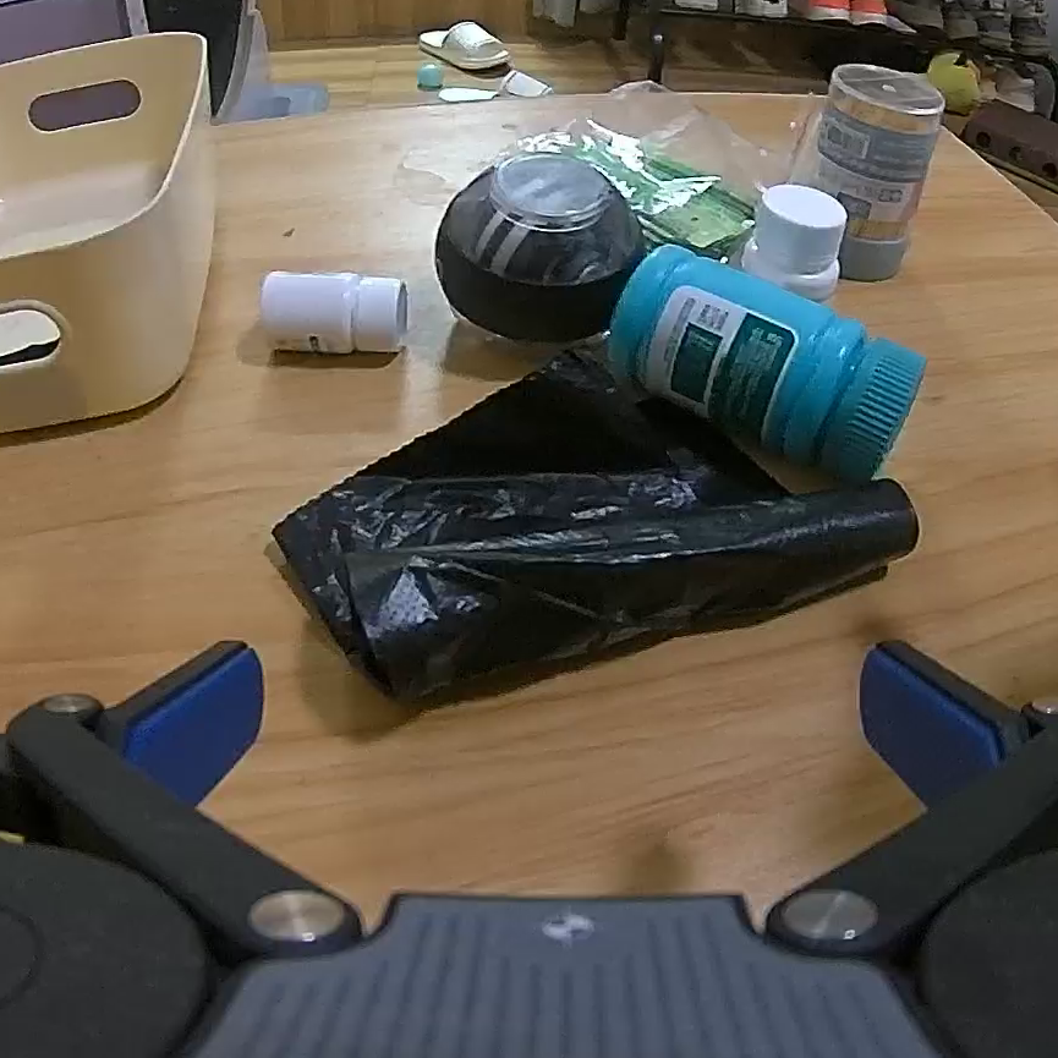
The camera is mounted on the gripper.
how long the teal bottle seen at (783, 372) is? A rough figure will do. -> 9 cm
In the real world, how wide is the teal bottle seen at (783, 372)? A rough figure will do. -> 4 cm
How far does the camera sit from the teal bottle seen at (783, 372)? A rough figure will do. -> 26 cm
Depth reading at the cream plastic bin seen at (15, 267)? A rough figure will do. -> 22 cm
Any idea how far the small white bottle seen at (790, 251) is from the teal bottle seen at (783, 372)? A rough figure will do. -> 5 cm
